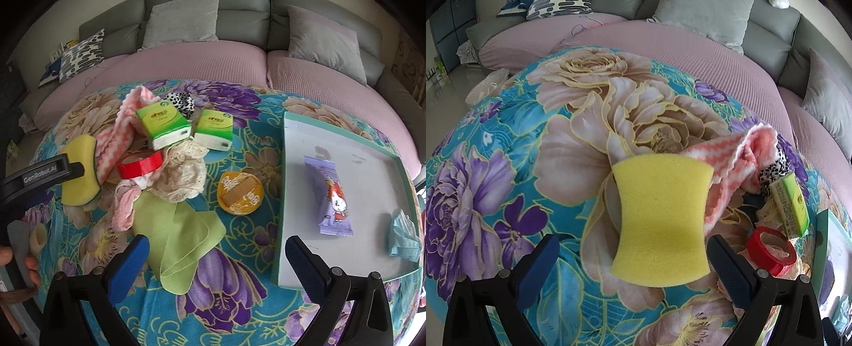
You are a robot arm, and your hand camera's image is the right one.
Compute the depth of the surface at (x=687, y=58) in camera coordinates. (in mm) Depth: 353 mm.
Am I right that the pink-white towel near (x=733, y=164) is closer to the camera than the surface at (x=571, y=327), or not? No
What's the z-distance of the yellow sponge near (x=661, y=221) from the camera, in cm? The yellow sponge near (x=661, y=221) sits about 12 cm away.
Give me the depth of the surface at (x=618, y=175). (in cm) 12 cm, roughly.
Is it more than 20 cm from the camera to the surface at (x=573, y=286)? No
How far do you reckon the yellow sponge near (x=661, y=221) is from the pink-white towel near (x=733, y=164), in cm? That's roughly 9 cm.
